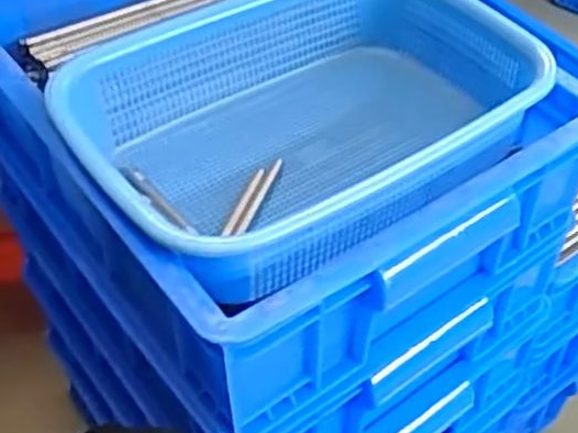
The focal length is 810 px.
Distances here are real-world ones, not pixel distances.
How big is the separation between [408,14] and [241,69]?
5.12 inches

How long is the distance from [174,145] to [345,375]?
200mm

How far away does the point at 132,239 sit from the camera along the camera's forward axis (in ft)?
1.412

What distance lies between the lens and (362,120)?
0.569m

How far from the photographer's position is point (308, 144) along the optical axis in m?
0.556

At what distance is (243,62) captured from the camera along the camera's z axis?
0.590 metres

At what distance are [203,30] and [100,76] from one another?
0.269 feet

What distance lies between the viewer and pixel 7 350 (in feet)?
3.314

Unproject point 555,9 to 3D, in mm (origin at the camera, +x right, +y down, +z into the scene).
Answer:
(527, -411, 1531)

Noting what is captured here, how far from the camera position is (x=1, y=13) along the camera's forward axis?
0.648 m

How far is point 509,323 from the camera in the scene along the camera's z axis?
627mm

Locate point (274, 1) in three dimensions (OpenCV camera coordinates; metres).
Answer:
(-0.010, -0.154, 0.580)

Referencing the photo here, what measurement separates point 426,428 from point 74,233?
29.2cm

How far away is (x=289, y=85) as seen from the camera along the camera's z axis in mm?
608

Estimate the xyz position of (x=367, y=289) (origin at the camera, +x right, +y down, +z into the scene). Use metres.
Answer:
(0.043, 0.039, 0.439)

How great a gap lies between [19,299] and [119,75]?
53.8cm

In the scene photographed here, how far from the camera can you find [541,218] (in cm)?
55.2
